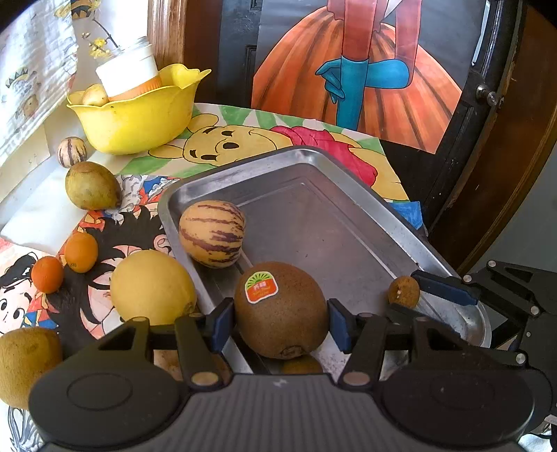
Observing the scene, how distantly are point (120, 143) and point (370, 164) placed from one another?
0.356m

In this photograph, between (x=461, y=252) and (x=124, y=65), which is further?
(x=461, y=252)

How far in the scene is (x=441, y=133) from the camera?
64.0 cm

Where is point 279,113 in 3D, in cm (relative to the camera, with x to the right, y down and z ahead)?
(-0.4, -35.7, 65.3)

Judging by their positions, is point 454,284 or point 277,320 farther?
point 454,284

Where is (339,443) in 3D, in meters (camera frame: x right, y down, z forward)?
(0.011, 0.037, 0.036)

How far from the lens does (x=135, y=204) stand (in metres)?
0.245

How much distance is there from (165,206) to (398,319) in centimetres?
22.2

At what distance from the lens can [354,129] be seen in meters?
0.669

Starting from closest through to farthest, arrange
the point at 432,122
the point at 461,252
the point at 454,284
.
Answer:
the point at 454,284 → the point at 432,122 → the point at 461,252

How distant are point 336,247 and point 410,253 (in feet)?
0.248

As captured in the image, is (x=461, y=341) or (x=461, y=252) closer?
(x=461, y=341)

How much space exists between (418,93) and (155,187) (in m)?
0.707

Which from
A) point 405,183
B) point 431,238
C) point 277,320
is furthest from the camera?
point 431,238

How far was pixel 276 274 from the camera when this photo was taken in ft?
0.475

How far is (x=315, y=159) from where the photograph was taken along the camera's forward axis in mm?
300

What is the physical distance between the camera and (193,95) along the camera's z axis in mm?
301

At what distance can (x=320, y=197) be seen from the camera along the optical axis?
0.878ft

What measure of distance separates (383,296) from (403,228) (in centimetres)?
7.5

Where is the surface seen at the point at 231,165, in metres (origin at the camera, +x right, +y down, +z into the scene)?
(-0.053, -0.083, 0.269)

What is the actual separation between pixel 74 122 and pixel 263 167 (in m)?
0.334

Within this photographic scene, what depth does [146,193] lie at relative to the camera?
0.253 m

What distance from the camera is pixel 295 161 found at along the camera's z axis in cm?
29.9
